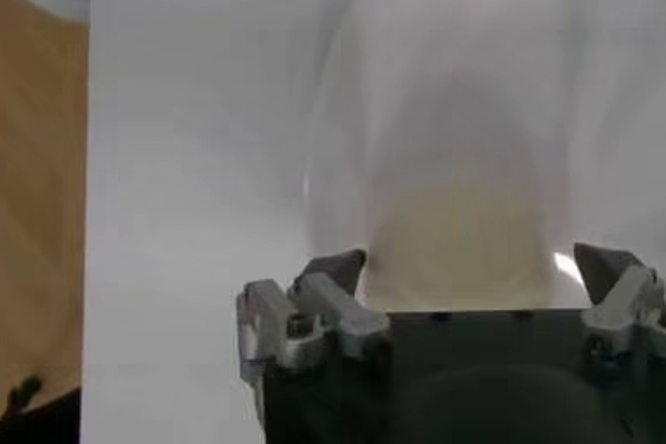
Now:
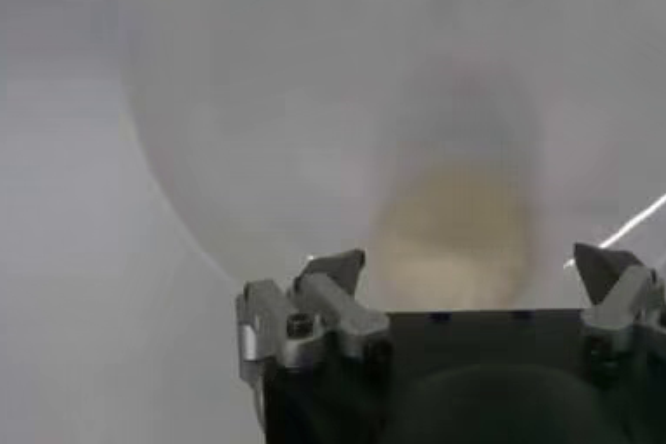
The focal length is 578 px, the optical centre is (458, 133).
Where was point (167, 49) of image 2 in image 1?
[354, 191]
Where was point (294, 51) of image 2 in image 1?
[496, 192]
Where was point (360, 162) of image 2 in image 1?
hidden
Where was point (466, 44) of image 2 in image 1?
out of view
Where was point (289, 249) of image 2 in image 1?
hidden
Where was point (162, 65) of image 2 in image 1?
[348, 208]
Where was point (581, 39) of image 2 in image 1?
out of view
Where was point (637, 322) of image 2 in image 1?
on the gripper
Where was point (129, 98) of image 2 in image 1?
[311, 242]
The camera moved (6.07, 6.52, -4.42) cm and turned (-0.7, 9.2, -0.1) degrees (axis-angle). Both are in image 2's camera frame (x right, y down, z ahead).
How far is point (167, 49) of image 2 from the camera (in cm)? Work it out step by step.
In image 1: (354, 191)
Lens distortion: small
Without the rotation = (354, 191) rotated by (0.7, -9.2, 0.1) degrees = (255, 186)
Parallax in y = 186 − 49 = 137 px
Pixels from centre = 186 − 133 = 53 px
Depth = (focal length × move down − pixels from centre × move ahead) ÷ parallax = (578 × 6.52 − 53 × (-4.42)) ÷ 137 = (3768.56 − (-234.26)) ÷ 137 = 4002.82 ÷ 137 = 29.2 cm
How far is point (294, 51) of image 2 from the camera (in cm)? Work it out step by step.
In image 1: (496, 192)
Lens distortion: small
Without the rotation = (496, 192) rotated by (0.7, -9.2, 0.1) degrees = (403, 185)
Parallax in y = 185 − 51 = 134 px
Pixels from centre = 185 − 133 = 52 px
Depth = (focal length × move down − pixels from centre × move ahead) ÷ parallax = (578 × 6.52 − 52 × (-4.42)) ÷ 134 = (3768.56 − (-229.84)) ÷ 134 = 3998.4 ÷ 134 = 29.8 cm
